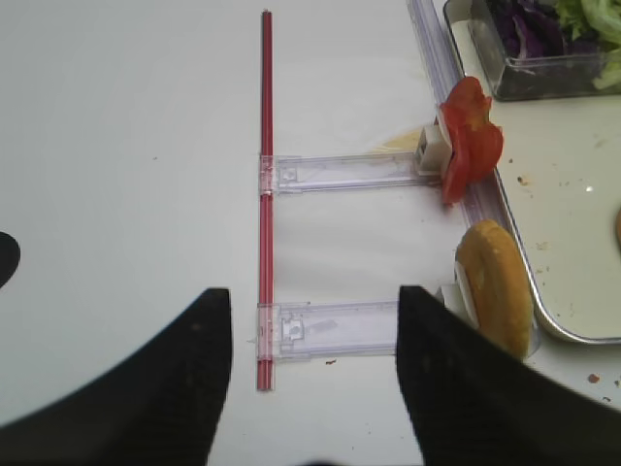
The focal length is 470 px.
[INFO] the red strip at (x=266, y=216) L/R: Left
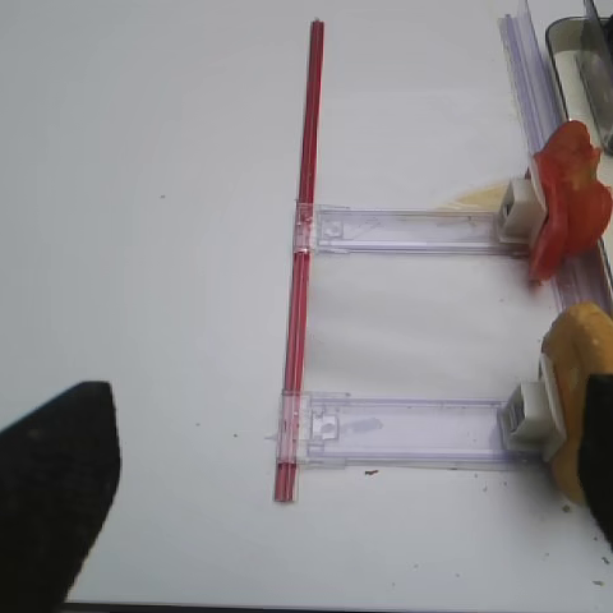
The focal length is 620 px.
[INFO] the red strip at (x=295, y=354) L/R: Left
